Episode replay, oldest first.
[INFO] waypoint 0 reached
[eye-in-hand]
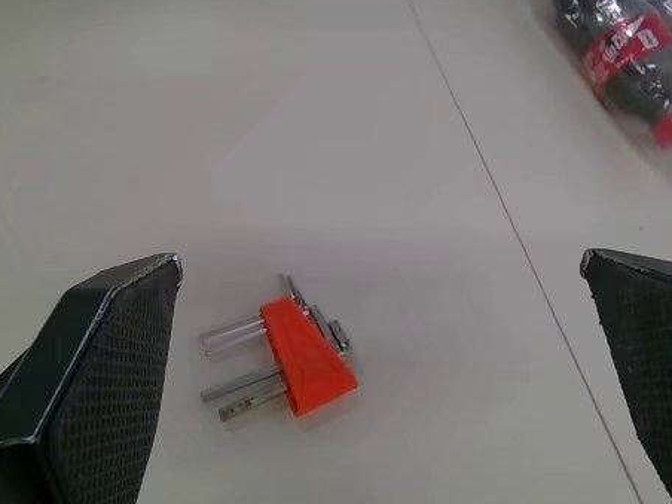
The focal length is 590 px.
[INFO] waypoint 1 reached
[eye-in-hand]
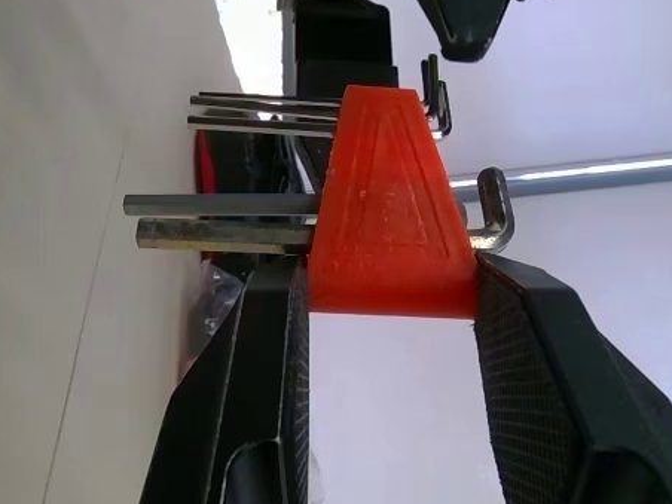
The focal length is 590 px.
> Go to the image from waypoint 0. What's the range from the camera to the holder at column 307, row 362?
Around 24.5 centimetres
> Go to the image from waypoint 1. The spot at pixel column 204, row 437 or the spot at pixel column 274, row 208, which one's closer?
The spot at pixel column 204, row 437
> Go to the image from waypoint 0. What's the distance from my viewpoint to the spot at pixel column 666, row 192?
Around 46.0 centimetres
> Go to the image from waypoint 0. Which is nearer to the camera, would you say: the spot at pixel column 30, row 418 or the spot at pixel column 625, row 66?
The spot at pixel column 30, row 418
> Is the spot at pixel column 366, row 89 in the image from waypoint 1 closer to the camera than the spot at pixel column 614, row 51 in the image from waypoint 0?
Yes
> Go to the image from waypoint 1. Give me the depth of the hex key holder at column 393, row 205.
Around 10.3 centimetres
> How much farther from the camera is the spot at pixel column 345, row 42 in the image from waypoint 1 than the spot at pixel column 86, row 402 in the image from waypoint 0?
9.9 centimetres
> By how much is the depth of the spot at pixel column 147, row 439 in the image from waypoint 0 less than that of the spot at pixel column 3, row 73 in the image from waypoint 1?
18.7 centimetres
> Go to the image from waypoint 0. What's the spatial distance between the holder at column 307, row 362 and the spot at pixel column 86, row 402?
Around 18.3 centimetres
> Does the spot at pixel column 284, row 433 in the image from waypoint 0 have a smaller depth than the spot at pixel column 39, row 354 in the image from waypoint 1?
Yes
